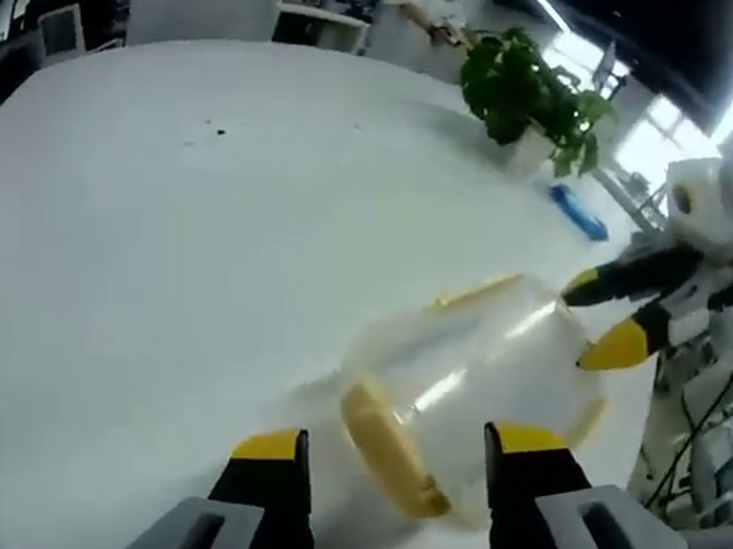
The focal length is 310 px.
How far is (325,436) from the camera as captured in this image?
0.534 feet

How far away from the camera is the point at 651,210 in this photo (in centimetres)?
209.1

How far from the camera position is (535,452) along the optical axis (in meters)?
0.072

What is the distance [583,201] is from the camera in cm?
78.0

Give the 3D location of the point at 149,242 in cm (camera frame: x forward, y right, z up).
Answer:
(19.6, -16.7, 2.5)

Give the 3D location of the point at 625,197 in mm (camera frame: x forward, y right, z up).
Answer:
(2300, 2610, 829)

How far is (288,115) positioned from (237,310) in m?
0.320

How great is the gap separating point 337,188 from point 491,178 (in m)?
0.336

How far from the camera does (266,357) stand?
0.182m

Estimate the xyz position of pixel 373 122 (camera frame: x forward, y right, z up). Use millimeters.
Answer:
(475, 8, 252)

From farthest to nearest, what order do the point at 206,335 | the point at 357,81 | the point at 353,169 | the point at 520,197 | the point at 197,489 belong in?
1. the point at 357,81
2. the point at 520,197
3. the point at 353,169
4. the point at 206,335
5. the point at 197,489

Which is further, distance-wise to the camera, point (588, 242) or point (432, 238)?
point (588, 242)

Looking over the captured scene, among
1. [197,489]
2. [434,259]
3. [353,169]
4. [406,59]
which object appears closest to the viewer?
[197,489]

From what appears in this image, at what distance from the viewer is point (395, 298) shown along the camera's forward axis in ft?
0.821

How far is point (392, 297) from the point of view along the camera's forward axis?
0.250 metres

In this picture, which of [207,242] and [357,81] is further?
[357,81]

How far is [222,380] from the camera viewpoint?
0.530 feet

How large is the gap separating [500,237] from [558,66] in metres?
0.446

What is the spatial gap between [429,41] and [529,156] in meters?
0.909

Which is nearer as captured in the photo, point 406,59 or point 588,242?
point 588,242

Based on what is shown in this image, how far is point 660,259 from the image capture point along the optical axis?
0.535ft

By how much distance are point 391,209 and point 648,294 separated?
0.879 ft

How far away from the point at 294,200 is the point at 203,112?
21.7 centimetres
